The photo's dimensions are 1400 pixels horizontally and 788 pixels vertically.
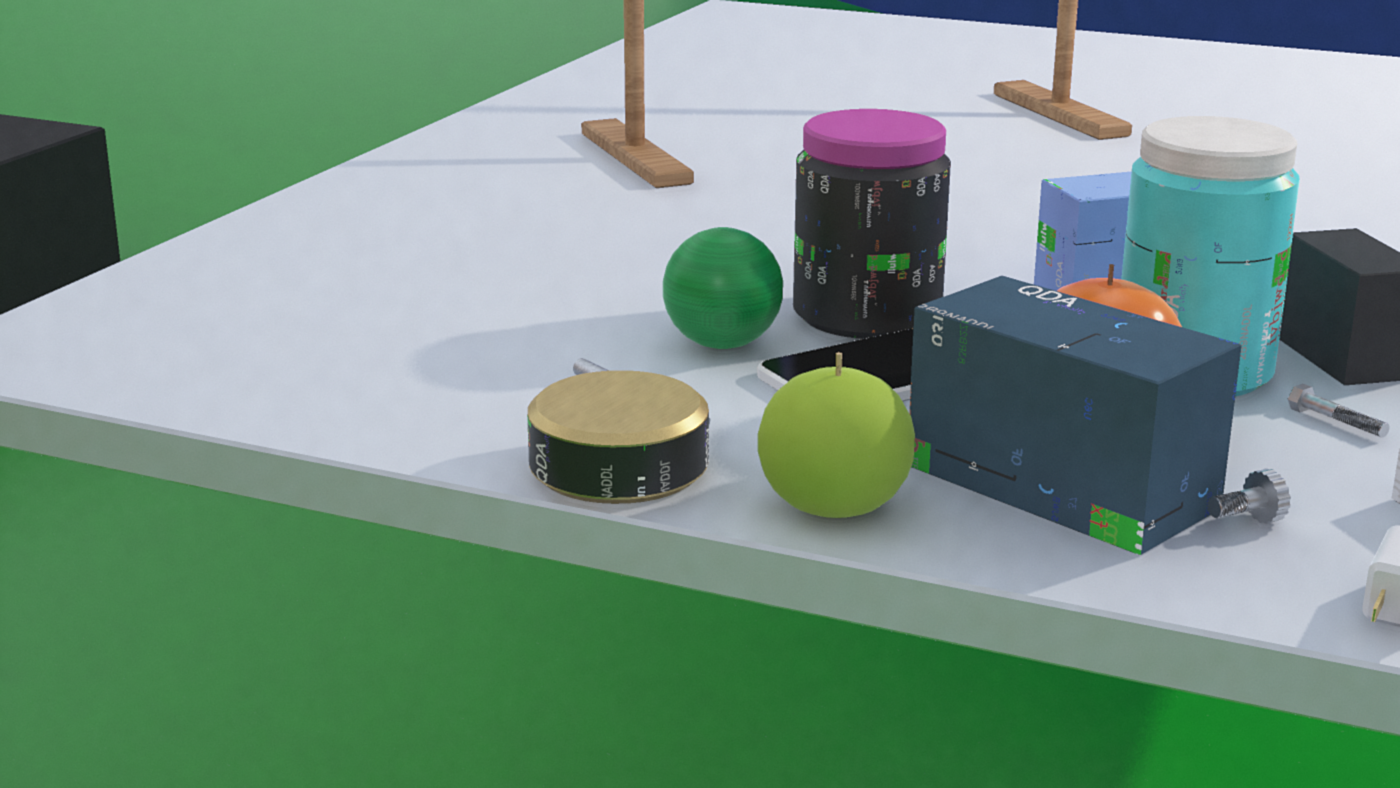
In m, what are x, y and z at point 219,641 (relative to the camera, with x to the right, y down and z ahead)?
(-0.497, 0.256, 1.957)

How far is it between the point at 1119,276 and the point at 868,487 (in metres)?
0.35

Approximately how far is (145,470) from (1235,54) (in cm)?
117.0

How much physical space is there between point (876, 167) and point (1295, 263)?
23.7 cm

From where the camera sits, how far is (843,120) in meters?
1.06

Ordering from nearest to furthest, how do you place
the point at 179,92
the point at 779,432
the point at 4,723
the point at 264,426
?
the point at 779,432 < the point at 264,426 < the point at 4,723 < the point at 179,92

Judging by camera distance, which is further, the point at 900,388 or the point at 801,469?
the point at 900,388

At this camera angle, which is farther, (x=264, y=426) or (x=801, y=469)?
(x=264, y=426)

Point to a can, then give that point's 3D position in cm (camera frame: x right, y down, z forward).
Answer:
(618,436), at (-3.7, 1.9, 84.9)

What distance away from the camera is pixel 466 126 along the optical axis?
1497 millimetres

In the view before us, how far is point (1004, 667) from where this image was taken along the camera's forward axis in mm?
1915

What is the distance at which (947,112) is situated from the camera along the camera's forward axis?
60.86 inches

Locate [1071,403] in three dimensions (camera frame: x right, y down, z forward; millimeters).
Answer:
(161, 4, 821)

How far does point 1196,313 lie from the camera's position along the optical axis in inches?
37.79

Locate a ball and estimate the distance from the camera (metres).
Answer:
[722,288], 1.005 metres

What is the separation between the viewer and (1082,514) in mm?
833

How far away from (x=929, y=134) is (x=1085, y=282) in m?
0.15

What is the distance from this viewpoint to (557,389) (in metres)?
0.90

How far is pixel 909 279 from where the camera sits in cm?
104.6
